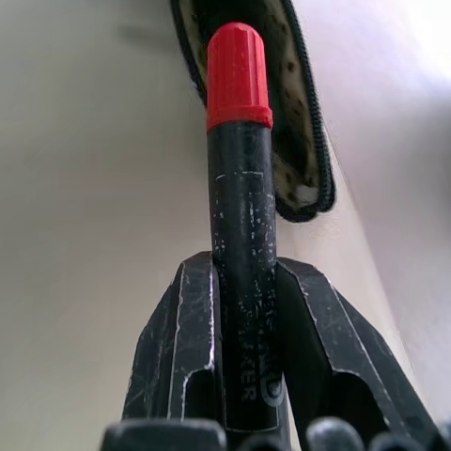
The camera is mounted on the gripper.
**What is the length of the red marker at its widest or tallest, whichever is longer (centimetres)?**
9.9

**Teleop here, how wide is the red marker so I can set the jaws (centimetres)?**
1.6

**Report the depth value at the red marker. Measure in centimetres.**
8.9

